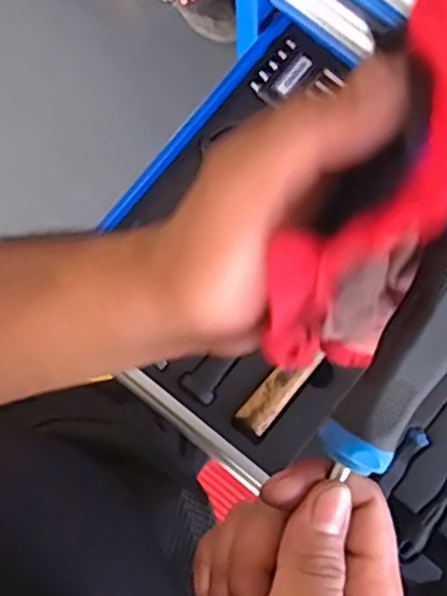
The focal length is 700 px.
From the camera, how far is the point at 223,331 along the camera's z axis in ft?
0.846

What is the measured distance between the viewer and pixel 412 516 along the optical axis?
0.652 metres

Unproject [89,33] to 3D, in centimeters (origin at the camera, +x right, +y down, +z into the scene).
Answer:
(-32.1, -62.8, 180.9)

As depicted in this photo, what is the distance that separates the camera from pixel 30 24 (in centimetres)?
178.6

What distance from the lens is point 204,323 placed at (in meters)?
0.252

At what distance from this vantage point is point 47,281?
10.58 inches

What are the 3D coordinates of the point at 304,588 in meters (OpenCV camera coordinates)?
(0.026, 0.095, 0.217)

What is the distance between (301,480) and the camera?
236 millimetres

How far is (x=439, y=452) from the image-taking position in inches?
26.17

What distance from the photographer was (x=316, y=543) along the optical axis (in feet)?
0.740

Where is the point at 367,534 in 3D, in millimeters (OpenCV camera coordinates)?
(51, 84, 238)

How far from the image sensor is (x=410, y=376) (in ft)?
0.753
